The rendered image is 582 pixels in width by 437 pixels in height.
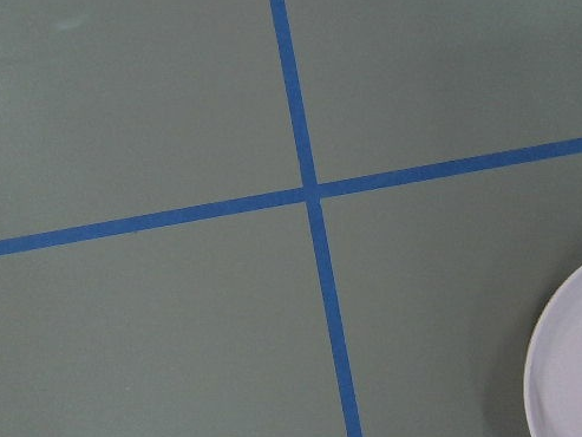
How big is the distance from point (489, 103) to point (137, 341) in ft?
0.956

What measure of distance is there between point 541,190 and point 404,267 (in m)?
0.108

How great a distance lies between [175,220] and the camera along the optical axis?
1.233 feet

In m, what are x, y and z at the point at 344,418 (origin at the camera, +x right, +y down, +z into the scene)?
(0.036, 0.137, 0.368)

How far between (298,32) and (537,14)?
0.166m

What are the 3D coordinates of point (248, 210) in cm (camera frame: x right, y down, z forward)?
(-2.9, -0.5, 37.7)

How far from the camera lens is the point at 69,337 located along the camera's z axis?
0.371 m

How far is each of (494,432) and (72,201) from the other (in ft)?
1.079

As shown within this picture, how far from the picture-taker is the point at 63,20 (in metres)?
0.383

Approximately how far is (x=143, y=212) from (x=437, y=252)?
20.3cm

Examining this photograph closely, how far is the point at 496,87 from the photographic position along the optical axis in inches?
15.01

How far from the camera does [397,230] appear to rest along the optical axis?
376 millimetres

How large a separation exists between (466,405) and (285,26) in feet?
0.946

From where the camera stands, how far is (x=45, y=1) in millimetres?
384

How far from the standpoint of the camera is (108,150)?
0.378 m

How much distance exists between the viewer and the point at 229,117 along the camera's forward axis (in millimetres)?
380

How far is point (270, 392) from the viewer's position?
369 mm

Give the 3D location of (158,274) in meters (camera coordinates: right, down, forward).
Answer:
(-0.090, 0.038, 0.374)
